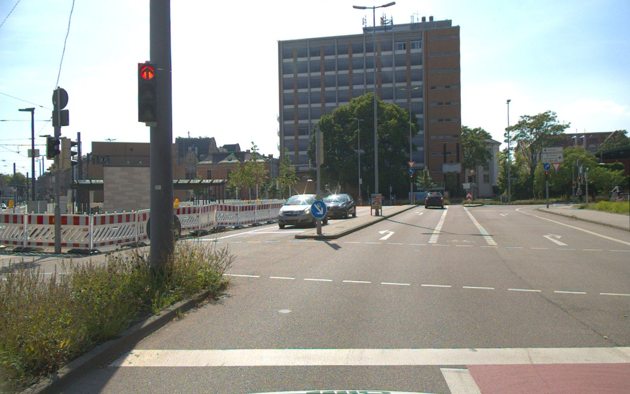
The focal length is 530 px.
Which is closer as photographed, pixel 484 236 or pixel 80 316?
pixel 80 316

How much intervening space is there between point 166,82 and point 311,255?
6.49 m

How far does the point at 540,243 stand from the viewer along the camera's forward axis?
1644 centimetres

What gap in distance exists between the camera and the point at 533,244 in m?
15.9

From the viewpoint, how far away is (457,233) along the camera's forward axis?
19.5m

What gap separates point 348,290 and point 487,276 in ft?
10.0

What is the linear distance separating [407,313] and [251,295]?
2528mm

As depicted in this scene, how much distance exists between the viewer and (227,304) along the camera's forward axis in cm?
733

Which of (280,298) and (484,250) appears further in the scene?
(484,250)

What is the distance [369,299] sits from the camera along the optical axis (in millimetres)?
7751

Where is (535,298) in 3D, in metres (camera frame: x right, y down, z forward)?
(3.19, 1.49, 7.86)

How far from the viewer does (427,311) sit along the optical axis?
7034 millimetres

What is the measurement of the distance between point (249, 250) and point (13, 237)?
966 centimetres

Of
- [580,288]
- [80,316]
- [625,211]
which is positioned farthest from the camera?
[625,211]

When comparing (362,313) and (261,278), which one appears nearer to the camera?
(362,313)

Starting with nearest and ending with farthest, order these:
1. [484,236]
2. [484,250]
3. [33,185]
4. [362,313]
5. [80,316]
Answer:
[80,316] < [362,313] < [484,250] < [484,236] < [33,185]

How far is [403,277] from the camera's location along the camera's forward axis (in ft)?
31.7

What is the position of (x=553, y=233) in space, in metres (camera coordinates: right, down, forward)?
(8.97, 1.45, 20.34)

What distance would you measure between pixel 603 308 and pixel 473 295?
175cm

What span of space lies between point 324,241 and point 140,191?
40.2 feet

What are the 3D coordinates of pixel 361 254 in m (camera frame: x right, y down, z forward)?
(1.04, 1.46, 13.35)

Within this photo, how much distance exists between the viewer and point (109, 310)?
5127mm

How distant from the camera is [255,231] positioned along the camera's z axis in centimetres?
2214
